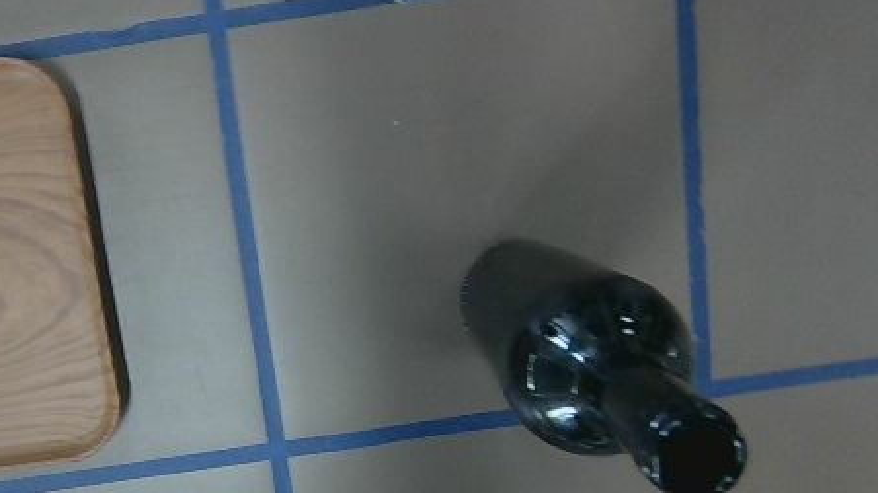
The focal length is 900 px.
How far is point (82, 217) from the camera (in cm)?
49.6
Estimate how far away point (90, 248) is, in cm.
49.9
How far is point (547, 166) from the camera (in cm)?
48.7
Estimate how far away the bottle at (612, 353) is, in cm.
34.8
